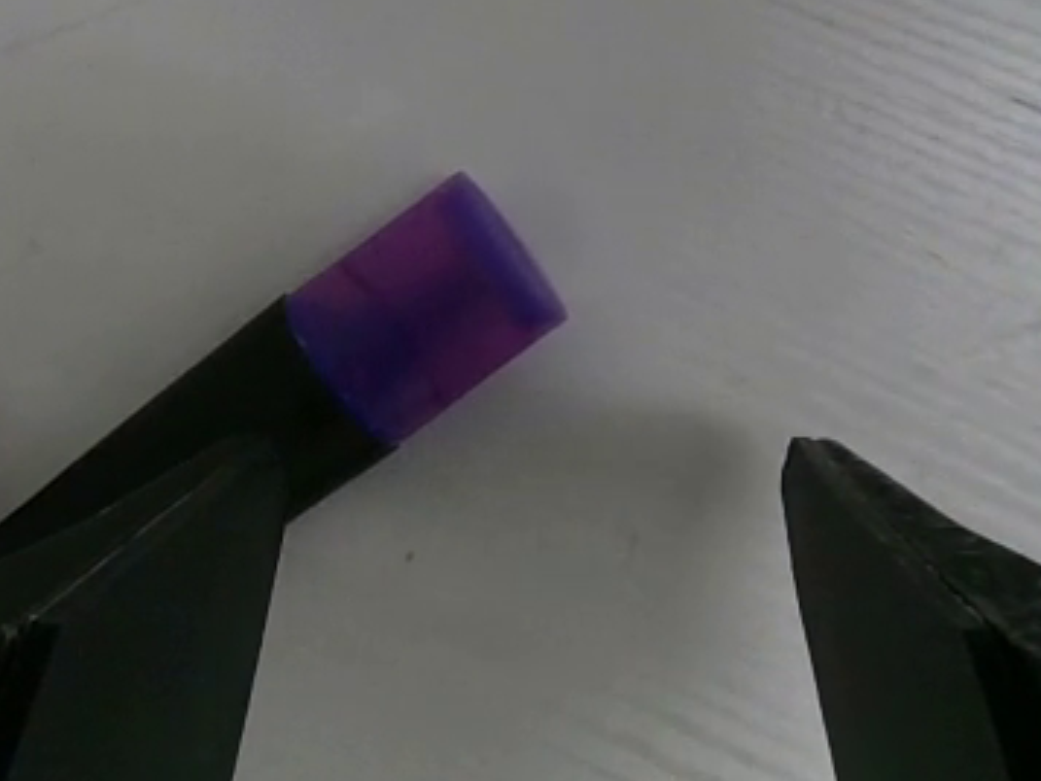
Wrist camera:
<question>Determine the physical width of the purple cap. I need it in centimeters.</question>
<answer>3.3 cm.</answer>
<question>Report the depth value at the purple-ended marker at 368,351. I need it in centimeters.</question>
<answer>15.7 cm.</answer>
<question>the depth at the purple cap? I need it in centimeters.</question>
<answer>15.6 cm.</answer>
